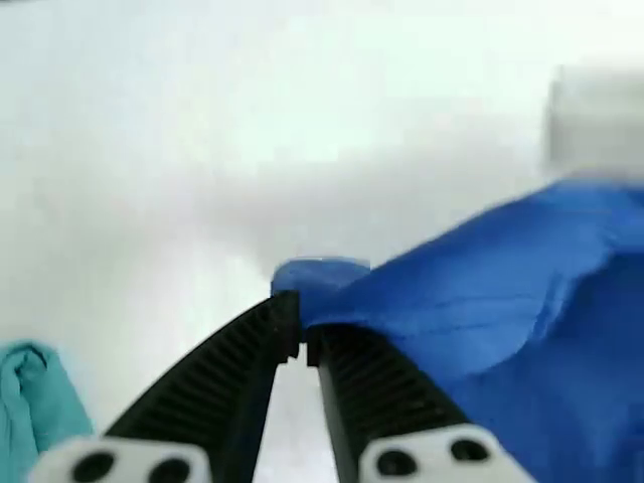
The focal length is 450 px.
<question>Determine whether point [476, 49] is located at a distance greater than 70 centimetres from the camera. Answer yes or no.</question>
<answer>No.</answer>
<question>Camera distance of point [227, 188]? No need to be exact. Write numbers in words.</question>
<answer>Twenty-nine centimetres.</answer>
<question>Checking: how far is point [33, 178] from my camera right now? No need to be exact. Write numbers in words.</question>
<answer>Thirty-one centimetres.</answer>
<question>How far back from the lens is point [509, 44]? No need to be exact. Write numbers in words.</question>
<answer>Twenty-nine centimetres.</answer>
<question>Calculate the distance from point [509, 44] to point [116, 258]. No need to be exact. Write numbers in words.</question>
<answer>Twenty-nine centimetres.</answer>
